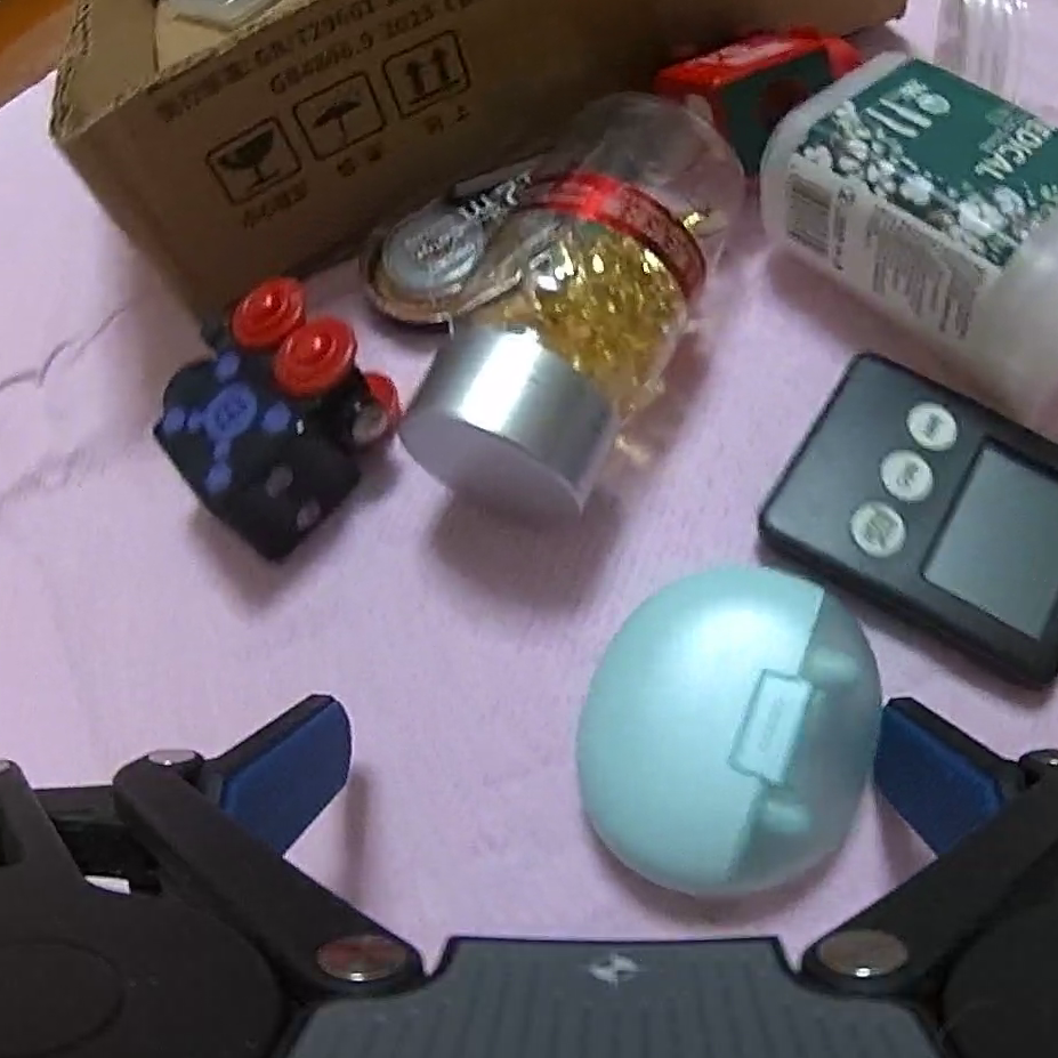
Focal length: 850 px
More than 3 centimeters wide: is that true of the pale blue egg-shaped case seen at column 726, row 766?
yes
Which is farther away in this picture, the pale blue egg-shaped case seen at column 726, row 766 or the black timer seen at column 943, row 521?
The black timer is further.
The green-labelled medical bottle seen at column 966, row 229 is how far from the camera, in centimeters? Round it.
Approximately 15 centimeters.
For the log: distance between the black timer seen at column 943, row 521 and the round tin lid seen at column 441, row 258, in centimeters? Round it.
~13 centimeters
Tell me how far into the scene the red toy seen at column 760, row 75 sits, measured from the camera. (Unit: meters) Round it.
Approximately 0.18 meters.
